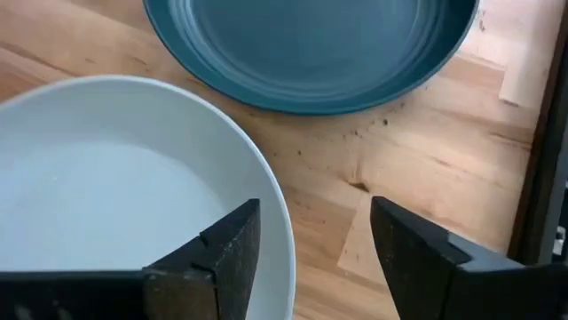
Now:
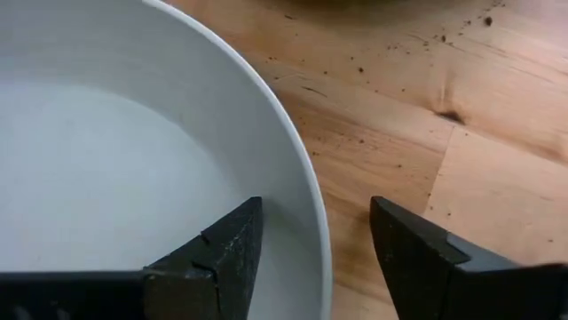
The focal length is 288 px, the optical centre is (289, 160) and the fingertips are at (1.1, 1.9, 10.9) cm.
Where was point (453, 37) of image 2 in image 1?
[362, 132]
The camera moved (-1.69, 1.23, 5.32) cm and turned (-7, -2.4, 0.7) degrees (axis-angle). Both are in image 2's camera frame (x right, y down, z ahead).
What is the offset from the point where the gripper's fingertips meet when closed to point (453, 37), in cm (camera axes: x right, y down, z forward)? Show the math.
In image 1: (362, 132)
Lens distortion: small
Corrected for the turn = (362, 132) rotated by (7, 2.4, -0.7) degrees = (376, 94)
Parallax in x = 376 - 453 = -77 px
Pixels from centre = 376 - 289 = 87 px
Depth = (focal length * move right - pixels from centre * move ahead) / parallax = (288 * (-1.69) - 87 * 5.32) / (-77) = (-486.72 - 462.84) / (-77) = -949.56 / (-77) = 12.3 cm
Right of the camera = (x - centre x) * depth / focal length = (453 - 289) * 12.3 / 288 = 7.0 cm
Down from the camera = (y - centre y) * depth / focal length = (37 - 160) * 12.3 / 288 = -5.3 cm
Offset = (right, down, depth) - fingertips = (7.0, -5.3, 12.3) - (1.1, 1.9, 10.9) = (5.9, -7.2, 1.4) cm
Between the fingers? no
